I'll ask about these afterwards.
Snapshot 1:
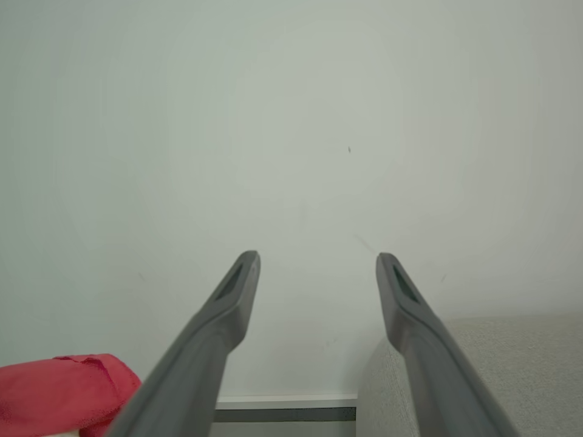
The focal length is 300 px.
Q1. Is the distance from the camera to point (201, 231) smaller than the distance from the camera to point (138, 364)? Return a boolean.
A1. True

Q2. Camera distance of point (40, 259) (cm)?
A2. 62.0 cm.

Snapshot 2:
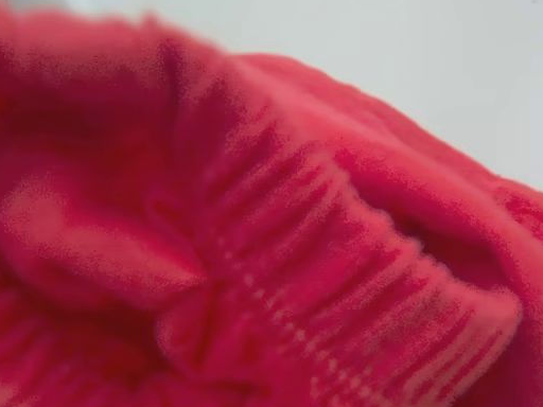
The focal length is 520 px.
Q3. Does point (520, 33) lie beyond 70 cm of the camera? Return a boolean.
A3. False

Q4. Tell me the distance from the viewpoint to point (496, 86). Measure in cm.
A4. 49.5 cm.

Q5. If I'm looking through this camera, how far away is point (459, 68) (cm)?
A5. 51.7 cm.

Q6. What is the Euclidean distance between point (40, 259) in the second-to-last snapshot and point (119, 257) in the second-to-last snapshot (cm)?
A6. 16.7 cm.

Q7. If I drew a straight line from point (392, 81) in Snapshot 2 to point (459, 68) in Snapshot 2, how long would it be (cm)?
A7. 7.7 cm.

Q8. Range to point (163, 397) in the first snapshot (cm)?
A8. 5.9 cm.

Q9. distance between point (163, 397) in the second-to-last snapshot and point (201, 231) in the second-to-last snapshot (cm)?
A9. 53.4 cm.

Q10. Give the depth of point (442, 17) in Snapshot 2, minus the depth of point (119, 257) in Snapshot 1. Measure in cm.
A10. -8.3 cm.

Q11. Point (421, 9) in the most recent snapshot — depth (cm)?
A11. 53.1 cm.

